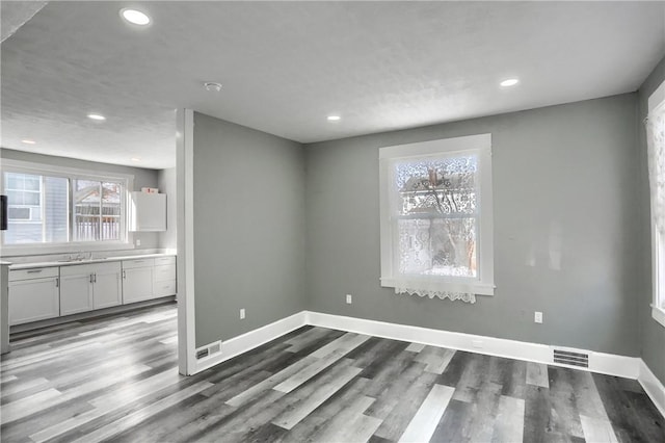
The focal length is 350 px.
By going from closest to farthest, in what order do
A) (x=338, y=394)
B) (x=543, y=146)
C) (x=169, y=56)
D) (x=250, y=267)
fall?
(x=169, y=56)
(x=338, y=394)
(x=543, y=146)
(x=250, y=267)

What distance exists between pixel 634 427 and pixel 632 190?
1.95m

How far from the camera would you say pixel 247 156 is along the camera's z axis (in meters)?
4.12

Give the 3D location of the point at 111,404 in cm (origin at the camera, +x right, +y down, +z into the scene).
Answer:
(-177, 146, 282)

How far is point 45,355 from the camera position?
3938 mm

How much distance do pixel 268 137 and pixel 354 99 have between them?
5.17 feet

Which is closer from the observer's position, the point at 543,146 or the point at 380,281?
the point at 543,146

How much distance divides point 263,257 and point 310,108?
1.89 m

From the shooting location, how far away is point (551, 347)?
137 inches

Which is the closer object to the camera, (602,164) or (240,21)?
(240,21)

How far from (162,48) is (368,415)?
2.89 m

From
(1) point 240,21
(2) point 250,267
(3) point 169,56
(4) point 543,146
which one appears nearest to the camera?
(1) point 240,21

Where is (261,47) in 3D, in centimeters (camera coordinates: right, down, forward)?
(-45, -110, 223)

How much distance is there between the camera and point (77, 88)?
2.86 meters

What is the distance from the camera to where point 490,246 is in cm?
379

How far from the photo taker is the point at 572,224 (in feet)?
11.2

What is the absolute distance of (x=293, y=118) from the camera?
3.78 metres

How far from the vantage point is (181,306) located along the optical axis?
3369mm

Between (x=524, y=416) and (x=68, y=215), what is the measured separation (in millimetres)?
6792

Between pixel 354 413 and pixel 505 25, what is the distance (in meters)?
2.76

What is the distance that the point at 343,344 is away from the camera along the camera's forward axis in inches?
163

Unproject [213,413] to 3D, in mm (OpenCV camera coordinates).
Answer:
(-895, 1443, 2648)

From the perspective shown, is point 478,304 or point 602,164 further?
point 478,304
